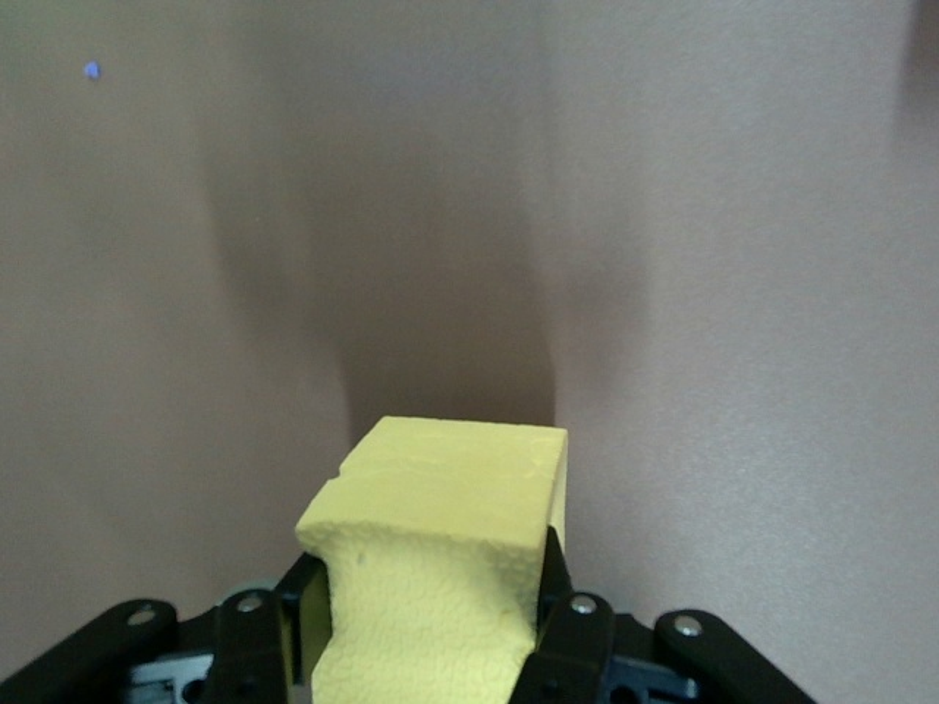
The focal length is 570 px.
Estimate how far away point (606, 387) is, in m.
0.186
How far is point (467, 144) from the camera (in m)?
0.178
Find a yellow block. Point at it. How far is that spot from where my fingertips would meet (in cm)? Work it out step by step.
Where the fingertips would meet: pixel (438, 573), depth ≈ 16.4 cm
Yellow block: pixel (429, 527), depth ≈ 12.8 cm
Forward = object depth − fingertip depth = 12.8 − 16.4 = -3.6 cm
Right of the fingertips ≈ 0.0 cm
Down from the fingertips ≈ -2.4 cm
Distance = √(forward² + right² + down²) = √((-3.6)² + 0.0² + (-2.4)²) = 4.3 cm
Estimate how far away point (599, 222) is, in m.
0.175
